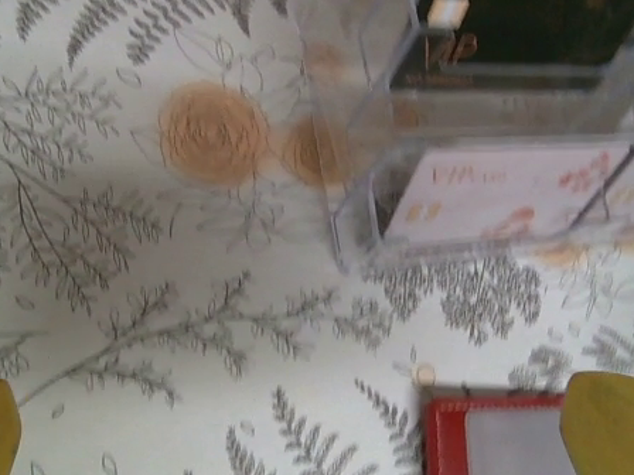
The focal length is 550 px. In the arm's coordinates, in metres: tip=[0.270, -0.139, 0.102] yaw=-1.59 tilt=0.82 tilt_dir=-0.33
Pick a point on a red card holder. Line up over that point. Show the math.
Red card holder: at (446, 413)
Where the gripper would land: (200, 392)
Error right in the picture ≈ 0.085 m
Error up in the picture ≈ -0.008 m
Picture right, in the arm's axes = (cos(yaw), sin(yaw)) = (cos(-1.59), sin(-1.59)) = (-0.019, -1.000)
Picture up, in the arm's axes = (-sin(yaw), cos(yaw)) = (1.000, -0.019)
Move = error right · picture right + error up · picture up = 0.085 · (-0.019, -1.000) + (-0.008) · (1.000, -0.019) = (-0.010, -0.085) m
Target = tip + move = (0.270, -0.139) + (-0.010, -0.085) = (0.260, -0.224) m
Length of the move = √((-0.010)² + (-0.085)²) = 0.086 m
Already lined up (within 0.02 m)? 0.086 ≥ 0.02, so no
